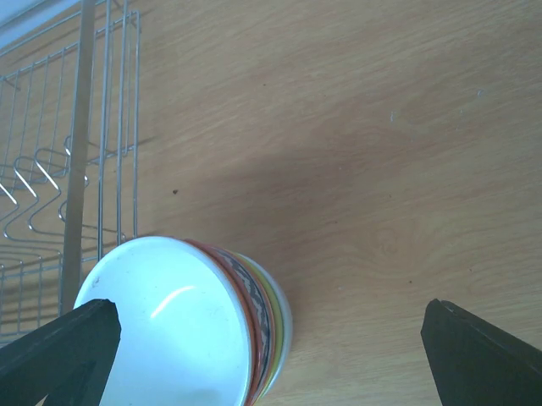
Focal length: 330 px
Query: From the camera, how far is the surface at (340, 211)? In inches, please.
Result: 10.9in.
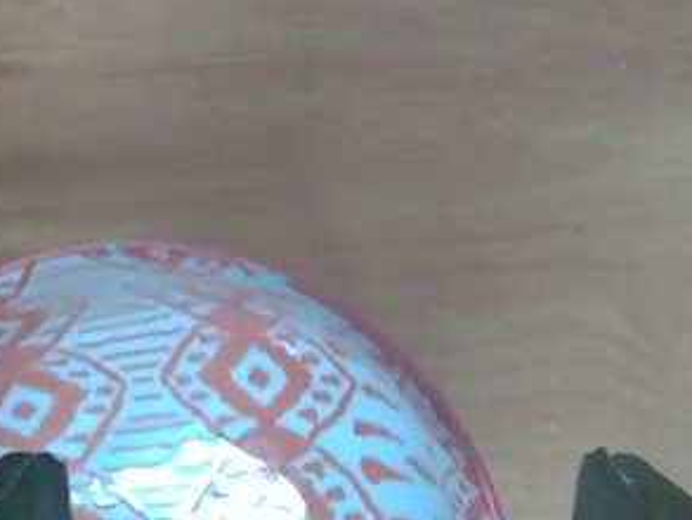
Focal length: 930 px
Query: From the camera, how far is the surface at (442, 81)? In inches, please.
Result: 10.1in.
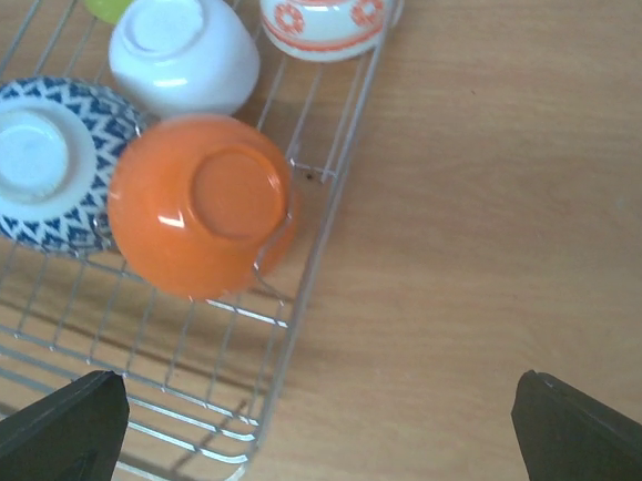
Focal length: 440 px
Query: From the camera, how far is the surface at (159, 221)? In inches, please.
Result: 9.1in.
